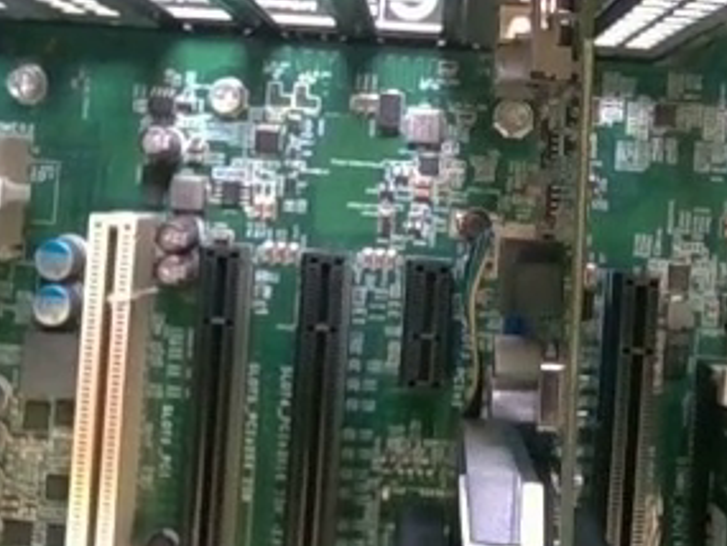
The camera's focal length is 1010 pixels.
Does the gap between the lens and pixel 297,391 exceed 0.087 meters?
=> Yes.
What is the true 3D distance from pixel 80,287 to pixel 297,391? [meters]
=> Approx. 0.048 meters.
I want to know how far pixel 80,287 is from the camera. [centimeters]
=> Approx. 20.7 centimeters.
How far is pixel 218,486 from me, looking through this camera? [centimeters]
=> Approx. 21.0 centimeters.
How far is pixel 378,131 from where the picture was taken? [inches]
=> Approx. 8.0 inches.
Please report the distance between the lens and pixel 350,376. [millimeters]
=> Approx. 208 millimeters.
